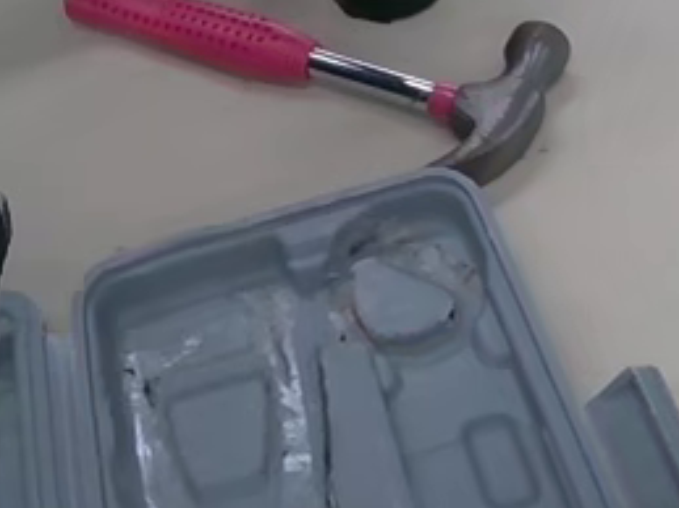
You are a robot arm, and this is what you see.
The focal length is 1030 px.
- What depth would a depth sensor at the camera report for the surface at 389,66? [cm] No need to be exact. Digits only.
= 35
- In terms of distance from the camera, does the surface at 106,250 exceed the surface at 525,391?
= yes
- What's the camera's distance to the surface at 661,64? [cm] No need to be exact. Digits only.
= 34
